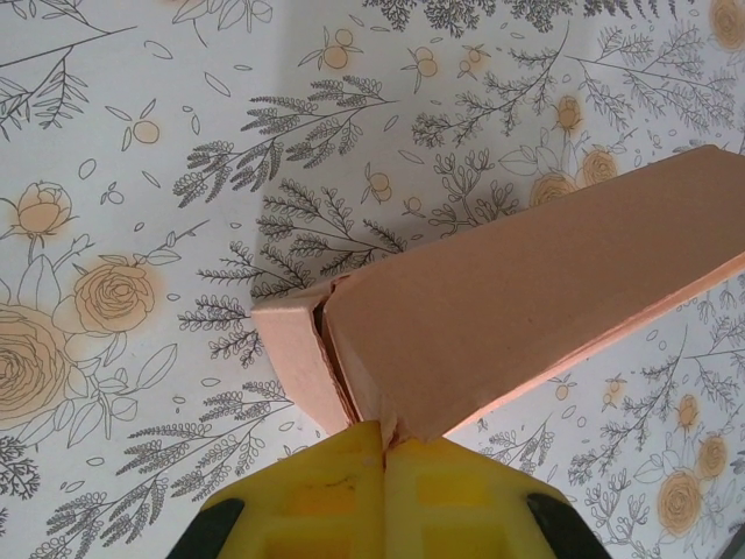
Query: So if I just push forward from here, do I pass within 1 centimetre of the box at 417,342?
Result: No
